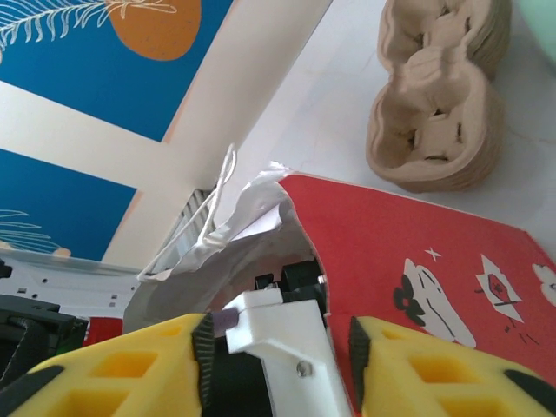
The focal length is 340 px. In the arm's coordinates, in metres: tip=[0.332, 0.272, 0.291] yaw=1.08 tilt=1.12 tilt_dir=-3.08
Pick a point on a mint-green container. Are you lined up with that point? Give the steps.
Mint-green container: at (543, 15)
Spot straight below the gripper: (320, 333)
Gap right in the image ≈ 0.075 m
Gap up in the image ≈ 0.212 m
Image right, in the arm's axes = (cos(yaw), sin(yaw)) = (cos(1.08), sin(1.08)) = (0.471, 0.882)
Image up, in the arm's axes = (-sin(yaw), cos(yaw)) = (-0.882, 0.471)
Move = gap right · image right + gap up · image up = 0.075 · (0.471, 0.882) + 0.212 · (-0.882, 0.471) = (-0.152, 0.166) m
New position = tip + move = (0.332, 0.272) + (-0.152, 0.166) = (0.180, 0.438) m
Distance to move = √((-0.152)² + 0.166²) = 0.225 m
Lined up (within 0.02 m)? 0.225 ≥ 0.02, so no
